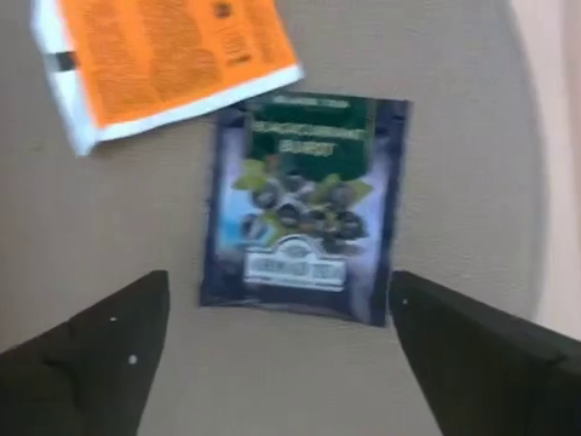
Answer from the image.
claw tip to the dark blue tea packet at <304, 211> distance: 0.03 metres
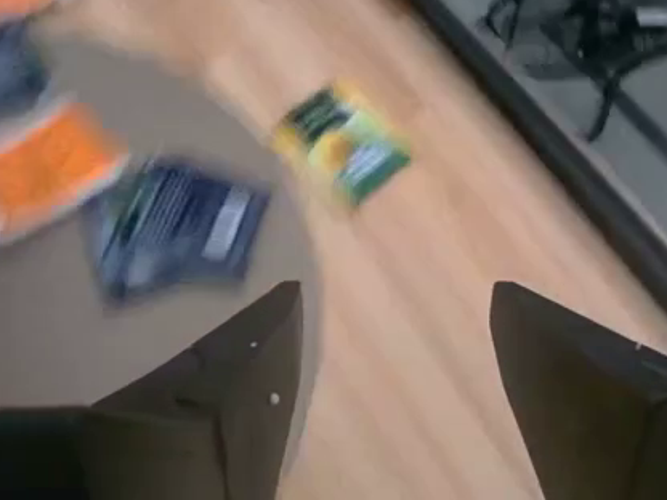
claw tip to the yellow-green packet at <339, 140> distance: 0.23 metres
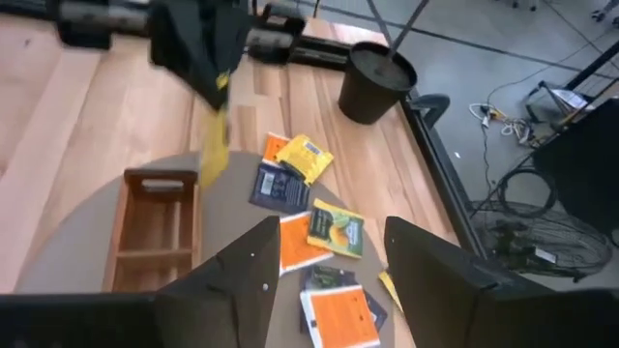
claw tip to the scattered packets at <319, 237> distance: 0.29 metres
